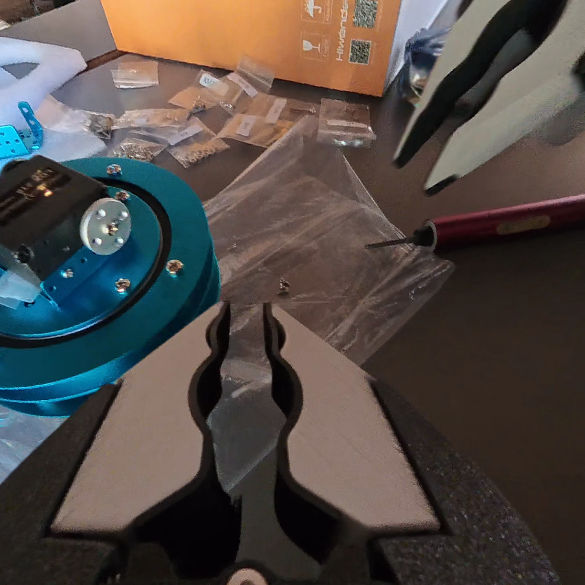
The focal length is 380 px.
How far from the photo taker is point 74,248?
0.427 ft

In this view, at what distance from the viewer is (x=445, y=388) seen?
0.197 m

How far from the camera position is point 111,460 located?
0.221 feet

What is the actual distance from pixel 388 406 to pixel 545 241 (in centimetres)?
22.2

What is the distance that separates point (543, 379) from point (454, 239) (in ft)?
0.302

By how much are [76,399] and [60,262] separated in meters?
0.049

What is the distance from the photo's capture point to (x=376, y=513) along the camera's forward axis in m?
0.063

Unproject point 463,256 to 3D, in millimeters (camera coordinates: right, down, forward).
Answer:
(101, -19, 251)

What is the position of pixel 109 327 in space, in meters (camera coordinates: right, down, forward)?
(-0.065, 0.013, 0.128)

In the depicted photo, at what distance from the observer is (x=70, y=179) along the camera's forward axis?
13.5cm

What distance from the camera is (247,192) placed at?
0.905 ft

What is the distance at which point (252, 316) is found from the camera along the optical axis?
0.220m

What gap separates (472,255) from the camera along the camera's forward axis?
0.251 m

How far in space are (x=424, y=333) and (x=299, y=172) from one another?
0.152 m

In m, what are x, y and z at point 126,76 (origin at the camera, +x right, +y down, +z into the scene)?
(-0.157, -0.196, 0.372)

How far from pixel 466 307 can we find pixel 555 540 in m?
0.116

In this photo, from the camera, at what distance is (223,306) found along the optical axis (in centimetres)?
12.7
